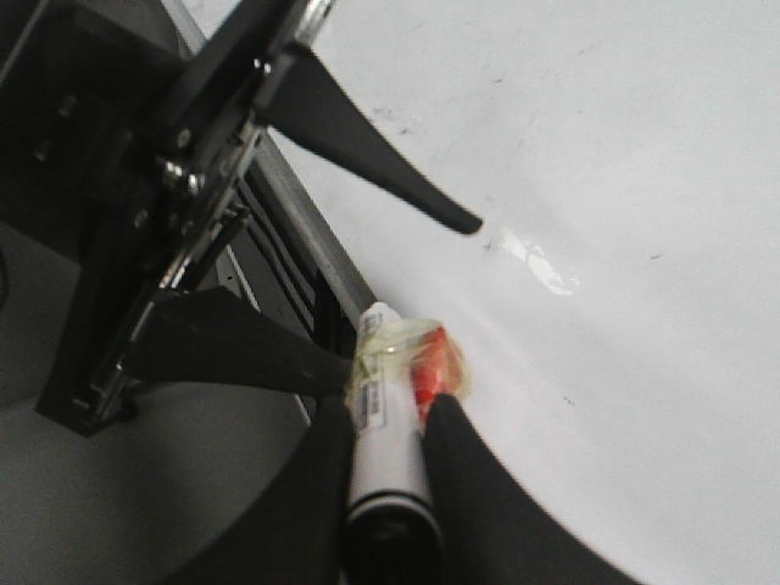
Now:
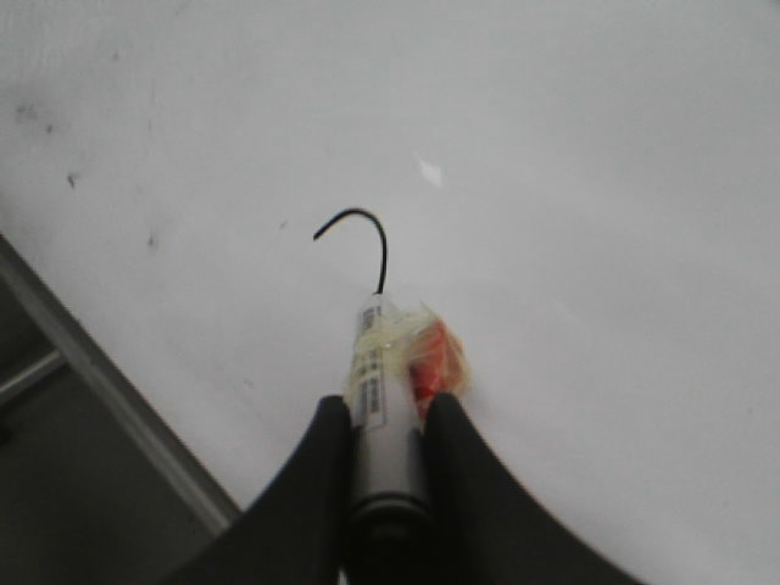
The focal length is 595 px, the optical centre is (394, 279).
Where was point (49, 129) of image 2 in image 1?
[403, 131]
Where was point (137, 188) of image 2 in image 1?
[487, 195]
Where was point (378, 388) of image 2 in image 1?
moved
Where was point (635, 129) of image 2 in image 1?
out of view
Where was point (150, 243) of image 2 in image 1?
[487, 247]
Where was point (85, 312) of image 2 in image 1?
[391, 294]
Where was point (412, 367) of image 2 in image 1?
moved
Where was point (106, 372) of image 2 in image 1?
hidden
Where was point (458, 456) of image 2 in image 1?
on the gripper
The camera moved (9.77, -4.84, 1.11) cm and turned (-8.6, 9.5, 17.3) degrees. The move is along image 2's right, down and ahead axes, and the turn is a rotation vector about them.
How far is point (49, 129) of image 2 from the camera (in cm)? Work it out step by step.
In image 1: (403, 131)
Lens distortion: small
Corrected for the turn = (403, 131) rotated by (8.6, -9.5, -17.3) degrees = (241, 49)
Disparity in x = 241 - 49 = 192 px
Pixels from centre = 241 - 394 = -153 px
Depth = (focal length * move right - pixels from centre * move ahead) / disparity = (595 * 9.77 - (-153) * 1.11) / 192 = (5813.15 - (-169.83)) / 192 = 5982.98 / 192 = 31.2 cm
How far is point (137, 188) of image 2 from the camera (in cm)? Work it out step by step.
In image 1: (487, 195)
Lens distortion: small
Corrected for the turn = (487, 195) rotated by (8.6, -9.5, -17.3) degrees = (347, 94)
Disparity in x = 347 - 137 = 210 px
Pixels from centre = 347 - 394 = -47 px
Depth = (focal length * move right - pixels from centre * move ahead) / disparity = (595 * 9.77 - (-47) * 1.11) / 210 = (5813.15 - (-52.17)) / 210 = 5865.32 / 210 = 27.9 cm
